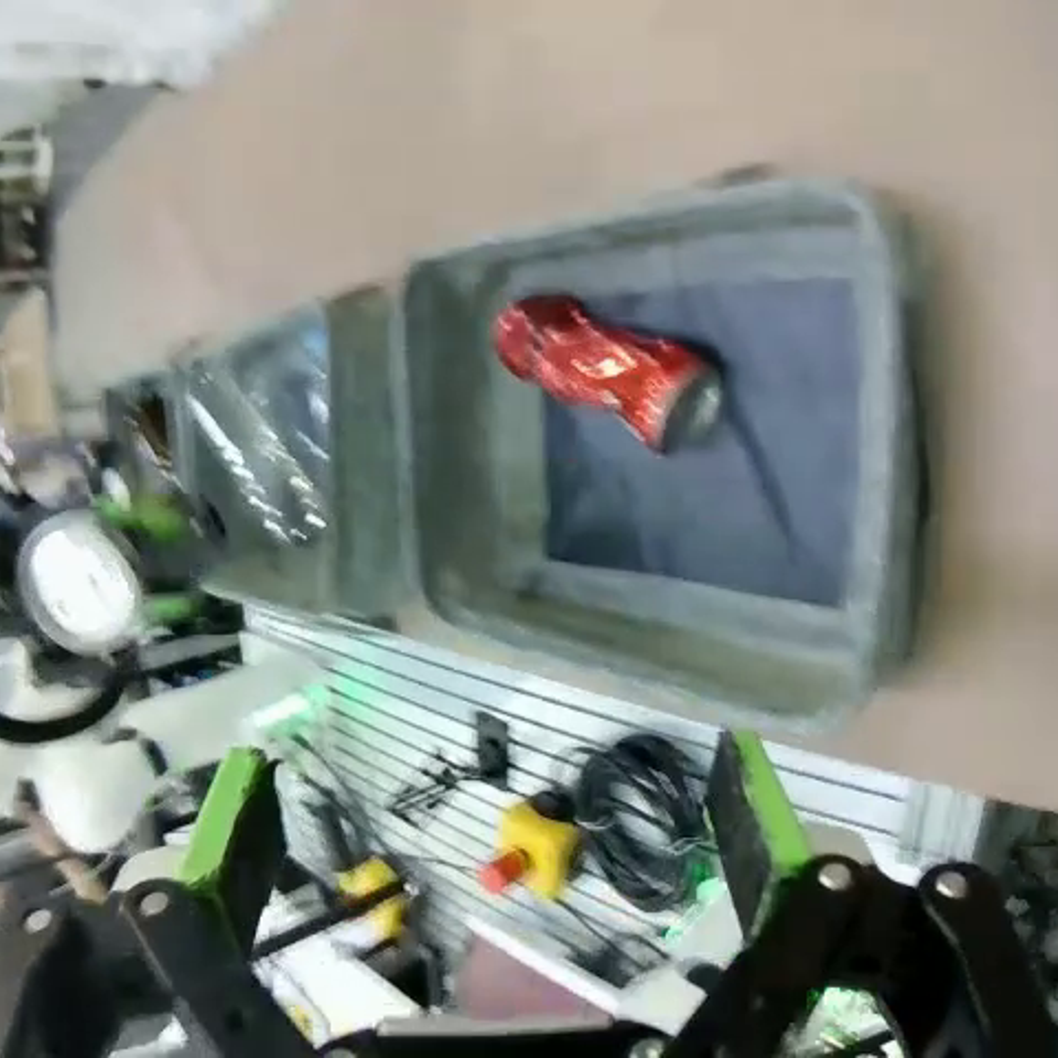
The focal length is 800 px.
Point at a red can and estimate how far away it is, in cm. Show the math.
Pixel: (605, 371)
Endpoints: (588, 404), (626, 329)
Apparent span = sqrt((626 - 588)**2 + (404 - 329)**2) = 84 px
Real span ~ 4.4 cm
Depth = focal length * real span / apparent span = 800 * 4.4 / 84 = 41.9 cm
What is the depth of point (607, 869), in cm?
69.3
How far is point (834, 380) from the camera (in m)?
0.345
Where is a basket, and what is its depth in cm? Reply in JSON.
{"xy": [737, 497], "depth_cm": 40.0}
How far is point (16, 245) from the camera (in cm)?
355.3
